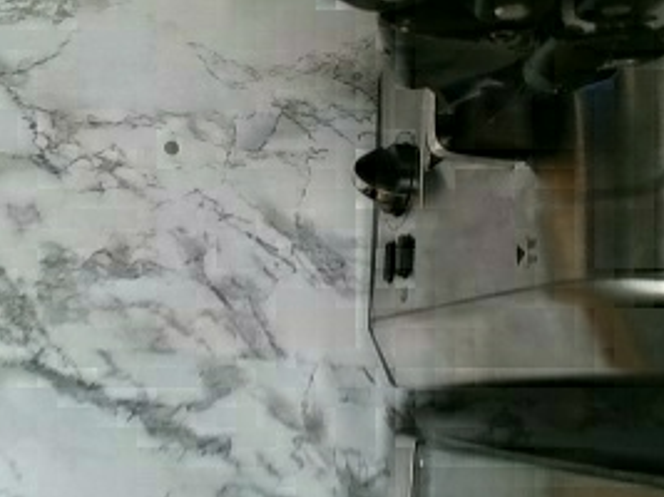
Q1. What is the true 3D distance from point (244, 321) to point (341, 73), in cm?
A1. Approx. 12 cm.

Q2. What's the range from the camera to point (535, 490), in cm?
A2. Approx. 21 cm.

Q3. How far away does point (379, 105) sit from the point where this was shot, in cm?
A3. Approx. 34 cm.

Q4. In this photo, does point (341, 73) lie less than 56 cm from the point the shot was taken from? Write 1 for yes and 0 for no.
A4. 1

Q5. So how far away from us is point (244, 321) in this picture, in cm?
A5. Approx. 32 cm.

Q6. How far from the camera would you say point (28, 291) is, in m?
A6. Approx. 0.30 m.

